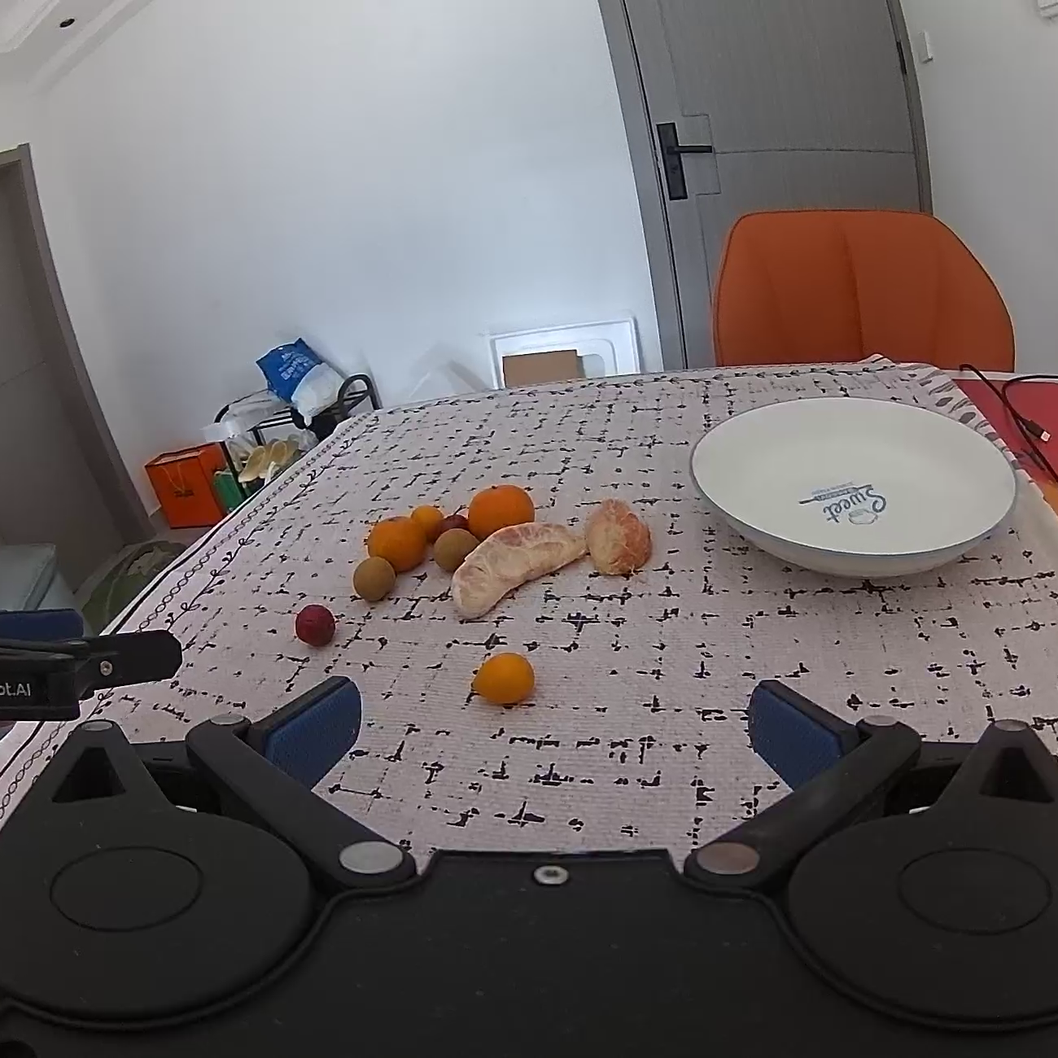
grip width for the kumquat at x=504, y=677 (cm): 2.6
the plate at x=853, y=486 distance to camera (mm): 368
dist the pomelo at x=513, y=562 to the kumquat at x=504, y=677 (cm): 9.9
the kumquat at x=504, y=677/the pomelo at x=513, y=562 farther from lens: pomelo
